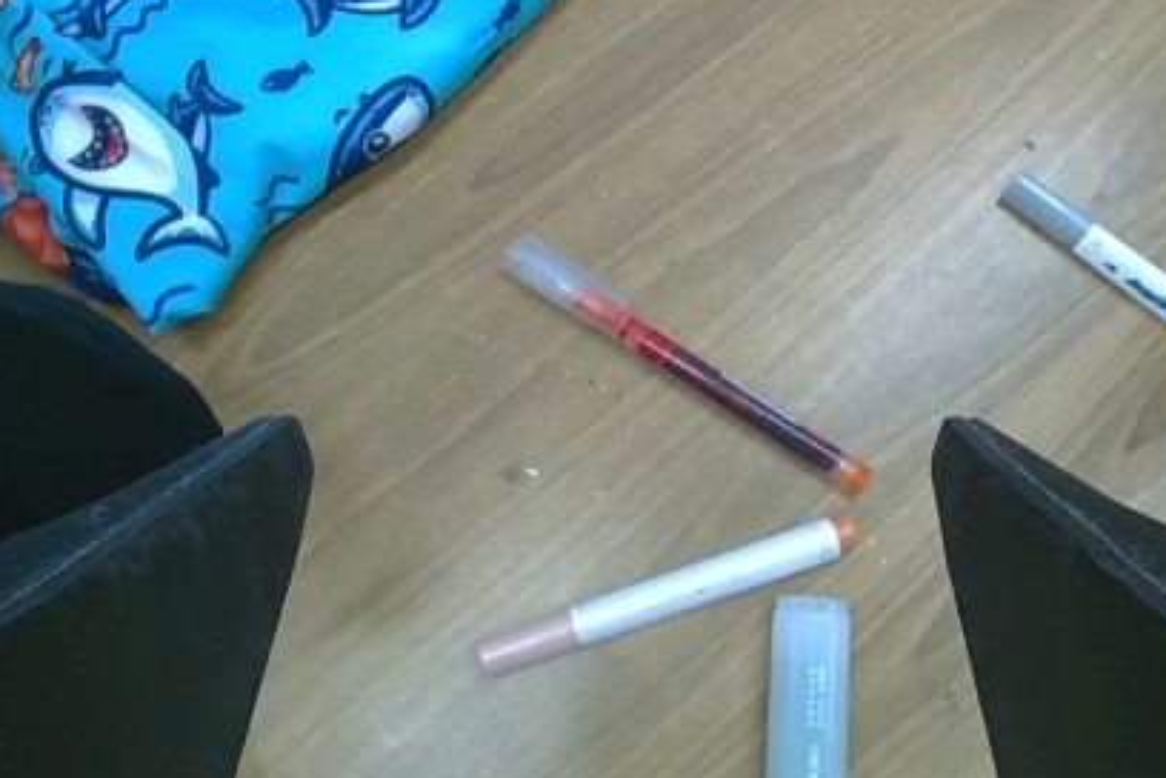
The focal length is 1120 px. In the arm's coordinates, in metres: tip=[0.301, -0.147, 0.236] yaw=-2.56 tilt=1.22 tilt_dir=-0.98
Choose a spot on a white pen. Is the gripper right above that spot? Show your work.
White pen: at (658, 593)
Spot straight below the gripper: (667, 592)
Gap right in the image ~ -0.002 m
Gap up in the image ~ 0.000 m
Image right, in the arm's axes = (cos(yaw), sin(yaw)) = (cos(-2.56), sin(-2.56)) = (-0.836, -0.549)
Image up, in the arm's axes = (-sin(yaw), cos(yaw)) = (0.549, -0.836)
Move = gap right * image right + gap up * image up = -0.002 * (-0.836, -0.549) + 0.000 * (0.549, -0.836) = (0.002, 0.001) m
Goal = tip + move = (0.301, -0.147) + (0.002, 0.001) = (0.303, -0.146) m
Distance to move = sqrt(0.002**2 + 0.001**2) = 0.002 m
Lined up (within 0.02 m)? 0.002 < 0.02, so yes
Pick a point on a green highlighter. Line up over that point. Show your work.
Green highlighter: at (801, 776)
Spot straight below the gripper: (667, 592)
Gap right in the image ~ 0.040 m
Gap up in the image ~ -0.052 m
Image right, in the arm's axes = (cos(yaw), sin(yaw)) = (cos(-2.56), sin(-2.56)) = (-0.836, -0.549)
Image up, in the arm's axes = (-sin(yaw), cos(yaw)) = (0.549, -0.836)
Move = gap right * image right + gap up * image up = 0.040 * (-0.836, -0.549) + (-0.052) * (0.549, -0.836) = (-0.062, 0.022) m
Goal = tip + move = (0.301, -0.147) + (-0.062, 0.022) = (0.239, -0.125) m
Distance to move = sqrt((-0.062)**2 + 0.022**2) = 0.066 m
Lined up already (within 0.02 m)? 0.066 >= 0.02, so no
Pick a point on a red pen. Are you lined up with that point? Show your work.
Red pen: at (687, 358)
Spot straight below the gripper: (667, 592)
Gap right in the image ~ 0.007 m
Gap up in the image ~ 0.074 m
Image right, in the arm's axes = (cos(yaw), sin(yaw)) = (cos(-2.56), sin(-2.56)) = (-0.836, -0.549)
Image up, in the arm's axes = (-sin(yaw), cos(yaw)) = (0.549, -0.836)
Move = gap right * image right + gap up * image up = 0.007 * (-0.836, -0.549) + 0.074 * (0.549, -0.836) = (0.035, -0.066) m
Goal = tip + move = (0.301, -0.147) + (0.035, -0.066) = (0.336, -0.213) m
Distance to move = sqrt(0.035**2 + (-0.066)**2) = 0.075 m
Lined up (within 0.02 m)? 0.075 >= 0.02, so no
